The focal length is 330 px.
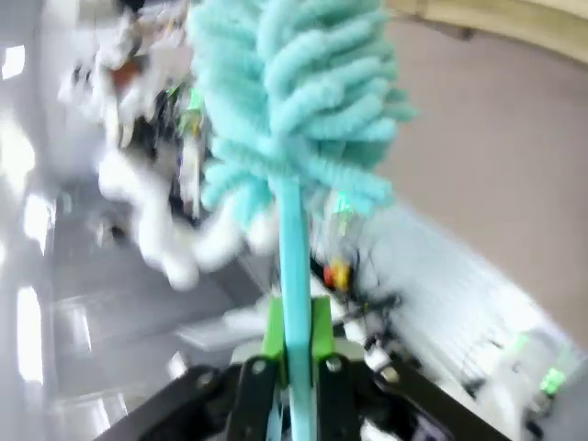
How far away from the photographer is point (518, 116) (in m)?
0.47

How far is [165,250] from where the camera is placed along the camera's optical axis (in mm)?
1003

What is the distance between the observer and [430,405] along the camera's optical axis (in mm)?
79

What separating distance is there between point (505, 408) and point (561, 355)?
228 millimetres

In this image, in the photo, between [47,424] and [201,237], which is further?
[47,424]

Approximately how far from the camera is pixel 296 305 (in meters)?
0.11

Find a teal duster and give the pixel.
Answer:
(294, 110)

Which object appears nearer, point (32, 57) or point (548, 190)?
point (548, 190)

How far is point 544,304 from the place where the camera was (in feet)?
1.63

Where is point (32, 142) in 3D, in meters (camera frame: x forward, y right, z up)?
(3.929, -4.095, 1.325)

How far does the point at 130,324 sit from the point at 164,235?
3.15 meters

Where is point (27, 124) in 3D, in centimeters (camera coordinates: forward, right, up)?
(363.1, -398.3, 153.6)

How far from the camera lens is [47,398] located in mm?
2363

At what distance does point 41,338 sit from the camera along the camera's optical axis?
2840 millimetres

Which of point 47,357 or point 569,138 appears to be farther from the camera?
point 47,357

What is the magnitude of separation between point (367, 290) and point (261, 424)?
1116 mm

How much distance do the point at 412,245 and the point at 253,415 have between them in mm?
938

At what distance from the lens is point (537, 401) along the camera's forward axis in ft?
1.81
